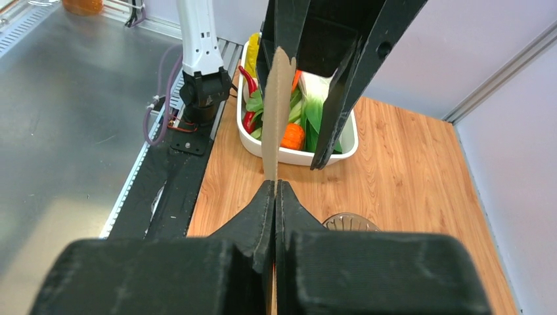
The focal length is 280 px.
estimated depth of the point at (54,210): 45 centimeters
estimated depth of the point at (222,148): 61 centimeters
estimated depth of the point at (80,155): 52 centimeters
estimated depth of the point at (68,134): 53 centimeters
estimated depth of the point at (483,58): 77 centimeters
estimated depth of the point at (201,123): 61 centimeters
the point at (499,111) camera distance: 78 centimeters
